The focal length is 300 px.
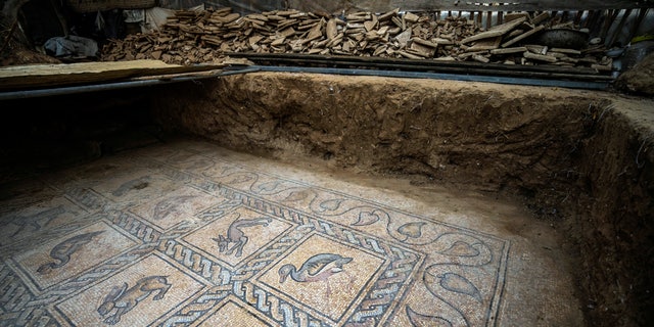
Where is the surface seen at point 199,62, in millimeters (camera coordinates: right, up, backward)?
(-2032, 1608, -4738)

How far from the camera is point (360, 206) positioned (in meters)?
2.61

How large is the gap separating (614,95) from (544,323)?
6.03 feet

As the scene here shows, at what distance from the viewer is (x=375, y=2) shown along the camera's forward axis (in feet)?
15.8

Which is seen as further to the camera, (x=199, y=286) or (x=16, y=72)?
(x=16, y=72)

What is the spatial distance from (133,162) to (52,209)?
3.68ft

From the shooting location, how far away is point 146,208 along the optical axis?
8.75ft

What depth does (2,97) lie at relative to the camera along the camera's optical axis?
2029 mm

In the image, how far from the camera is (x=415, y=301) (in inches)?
65.5

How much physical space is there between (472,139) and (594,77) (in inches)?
41.5

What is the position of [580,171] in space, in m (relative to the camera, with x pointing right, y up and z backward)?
(1.92, -0.06, -2.24)

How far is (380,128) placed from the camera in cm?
307

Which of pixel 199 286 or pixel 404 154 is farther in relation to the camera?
pixel 404 154

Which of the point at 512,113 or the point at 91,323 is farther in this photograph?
the point at 512,113

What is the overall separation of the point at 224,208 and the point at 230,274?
2.82ft

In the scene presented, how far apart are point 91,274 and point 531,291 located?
2.71 metres

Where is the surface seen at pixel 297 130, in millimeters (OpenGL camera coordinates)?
(-357, 407, -3639)

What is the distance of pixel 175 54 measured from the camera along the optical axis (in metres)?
5.27

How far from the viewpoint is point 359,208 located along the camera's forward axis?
8.47 feet

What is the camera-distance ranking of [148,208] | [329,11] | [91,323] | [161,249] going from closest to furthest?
1. [91,323]
2. [161,249]
3. [148,208]
4. [329,11]

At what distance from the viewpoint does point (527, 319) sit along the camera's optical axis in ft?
5.06

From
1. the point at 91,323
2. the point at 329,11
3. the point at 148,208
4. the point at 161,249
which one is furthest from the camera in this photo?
the point at 329,11

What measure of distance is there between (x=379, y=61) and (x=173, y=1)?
5.71 m
